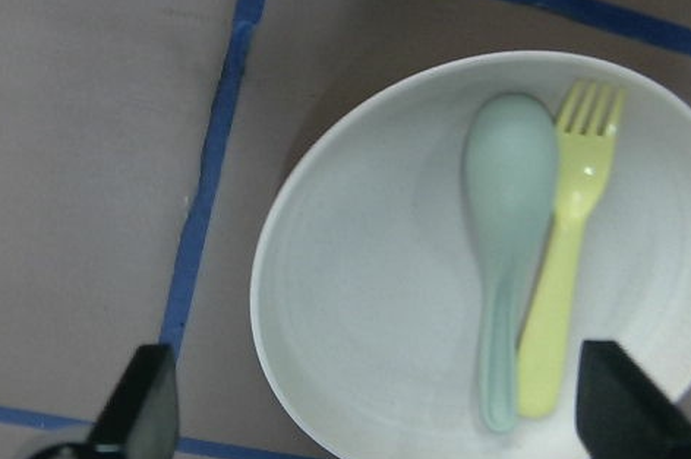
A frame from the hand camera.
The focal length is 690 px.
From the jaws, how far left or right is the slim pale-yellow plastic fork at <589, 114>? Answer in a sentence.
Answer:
In the left-right direction, the slim pale-yellow plastic fork at <589, 114> is displaced from the claw by 8.4 centimetres to the right.
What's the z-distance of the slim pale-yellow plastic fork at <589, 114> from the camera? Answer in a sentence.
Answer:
The range from the camera to the slim pale-yellow plastic fork at <589, 114> is 25.4 centimetres.
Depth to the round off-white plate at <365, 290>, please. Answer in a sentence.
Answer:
The round off-white plate at <365, 290> has a depth from the camera of 28.9 centimetres.
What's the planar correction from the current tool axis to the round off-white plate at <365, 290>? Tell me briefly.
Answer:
You'd move 0.2 centimetres to the right and 2.9 centimetres down.
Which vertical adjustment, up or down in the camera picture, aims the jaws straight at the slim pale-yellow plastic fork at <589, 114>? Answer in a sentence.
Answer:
To point straight at the slim pale-yellow plastic fork at <589, 114>, the robot's hand shifts in its camera picture up.
